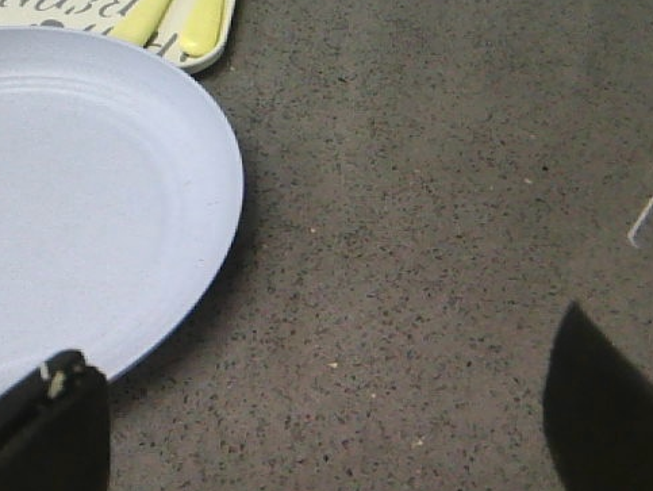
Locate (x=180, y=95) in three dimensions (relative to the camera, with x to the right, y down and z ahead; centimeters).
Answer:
(-7.4, -7.6, 33.4)

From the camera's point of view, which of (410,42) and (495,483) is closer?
(495,483)

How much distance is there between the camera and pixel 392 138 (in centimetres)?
36.7

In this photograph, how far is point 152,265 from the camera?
0.982 feet

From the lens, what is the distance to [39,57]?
13.72 inches

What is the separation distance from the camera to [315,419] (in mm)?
270

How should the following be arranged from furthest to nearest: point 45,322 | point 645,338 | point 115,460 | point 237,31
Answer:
point 237,31
point 645,338
point 45,322
point 115,460

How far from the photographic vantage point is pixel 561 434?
111 mm

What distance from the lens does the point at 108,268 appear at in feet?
0.98

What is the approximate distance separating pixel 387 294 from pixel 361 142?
97mm

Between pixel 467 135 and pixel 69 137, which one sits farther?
pixel 467 135

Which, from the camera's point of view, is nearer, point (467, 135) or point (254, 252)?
point (254, 252)

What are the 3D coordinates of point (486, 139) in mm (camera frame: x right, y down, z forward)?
(89, -59, 373)

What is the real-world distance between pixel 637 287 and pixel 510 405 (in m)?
0.09

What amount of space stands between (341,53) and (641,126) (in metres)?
0.18

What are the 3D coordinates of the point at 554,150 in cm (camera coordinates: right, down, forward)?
(12.7, -5.3, 37.2)

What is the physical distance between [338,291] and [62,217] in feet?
0.45

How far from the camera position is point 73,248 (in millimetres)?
307

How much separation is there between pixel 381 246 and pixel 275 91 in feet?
0.40

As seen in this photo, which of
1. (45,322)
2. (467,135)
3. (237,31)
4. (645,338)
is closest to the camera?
(45,322)

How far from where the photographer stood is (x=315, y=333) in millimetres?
292

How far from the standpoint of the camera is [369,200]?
33.9 cm

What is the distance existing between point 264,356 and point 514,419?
105mm
